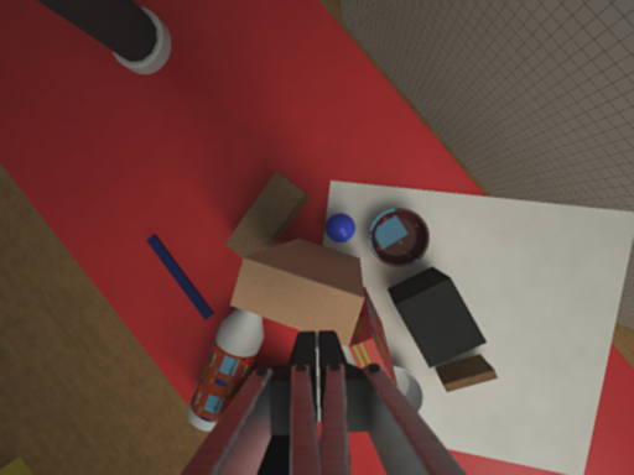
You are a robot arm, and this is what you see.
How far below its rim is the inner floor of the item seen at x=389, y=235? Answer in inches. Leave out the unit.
0.9
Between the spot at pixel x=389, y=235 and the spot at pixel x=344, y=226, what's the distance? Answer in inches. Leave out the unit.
2.9
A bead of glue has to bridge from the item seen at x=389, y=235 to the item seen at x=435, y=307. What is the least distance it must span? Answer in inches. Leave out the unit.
0.9
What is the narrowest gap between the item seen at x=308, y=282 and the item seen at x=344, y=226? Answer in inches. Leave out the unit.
0.6
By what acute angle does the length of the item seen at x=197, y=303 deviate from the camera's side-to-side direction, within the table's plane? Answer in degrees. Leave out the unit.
52
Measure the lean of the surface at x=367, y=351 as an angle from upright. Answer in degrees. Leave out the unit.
90
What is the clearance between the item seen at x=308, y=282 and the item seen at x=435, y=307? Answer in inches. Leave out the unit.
2.0
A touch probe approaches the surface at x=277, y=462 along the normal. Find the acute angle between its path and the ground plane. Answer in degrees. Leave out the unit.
5
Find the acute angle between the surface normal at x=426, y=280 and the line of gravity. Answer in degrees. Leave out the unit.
90
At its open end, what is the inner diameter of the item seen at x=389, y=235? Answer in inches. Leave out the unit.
2.9
